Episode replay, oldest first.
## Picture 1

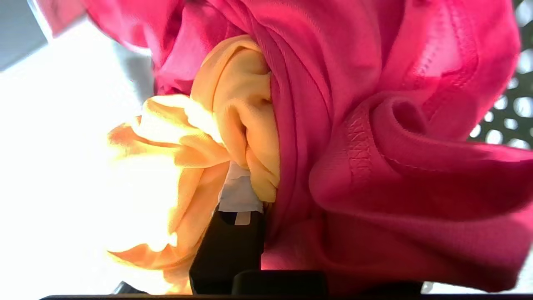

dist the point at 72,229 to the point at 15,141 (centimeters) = 24
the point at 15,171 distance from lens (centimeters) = 61
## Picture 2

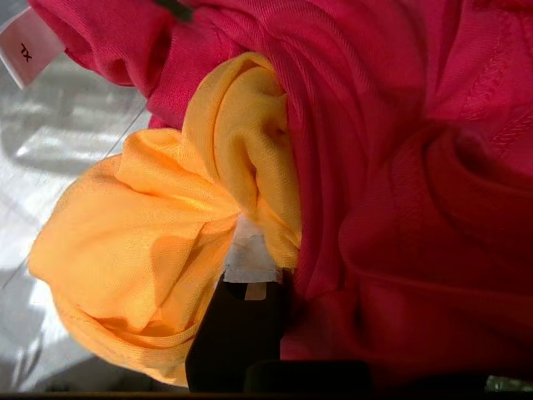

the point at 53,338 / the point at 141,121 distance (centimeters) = 42
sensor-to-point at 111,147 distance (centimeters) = 66
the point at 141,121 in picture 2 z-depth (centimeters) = 66
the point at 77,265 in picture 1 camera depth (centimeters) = 70
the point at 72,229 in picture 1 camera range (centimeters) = 66
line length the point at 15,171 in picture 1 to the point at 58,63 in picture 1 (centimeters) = 30
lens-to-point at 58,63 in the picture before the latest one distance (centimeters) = 51
